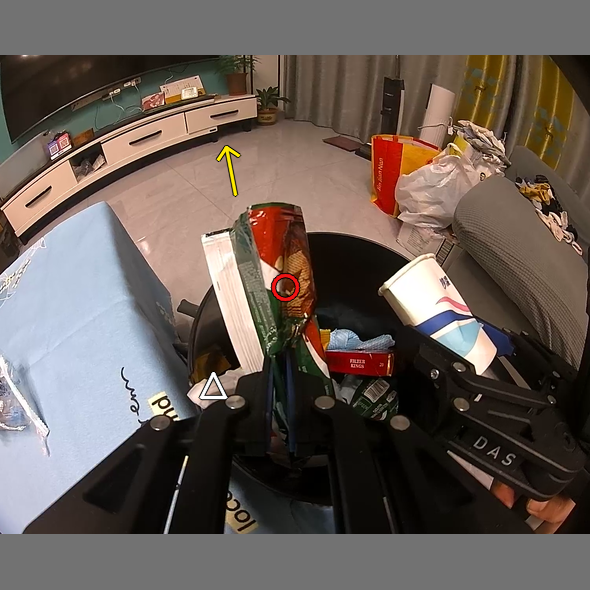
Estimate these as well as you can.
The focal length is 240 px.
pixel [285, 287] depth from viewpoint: 4.7 inches.
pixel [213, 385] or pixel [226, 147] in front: Pixel [213, 385].
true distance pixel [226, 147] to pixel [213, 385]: 68.8 inches.
